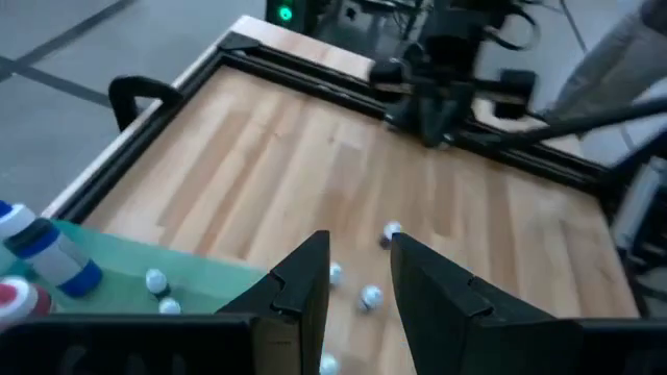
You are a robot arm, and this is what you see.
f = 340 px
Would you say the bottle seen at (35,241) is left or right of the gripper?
left

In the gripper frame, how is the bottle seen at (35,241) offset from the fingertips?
left by 0.264 metres, down by 0.080 metres and forward by 0.153 metres

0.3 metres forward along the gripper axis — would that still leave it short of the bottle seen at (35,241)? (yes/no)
no

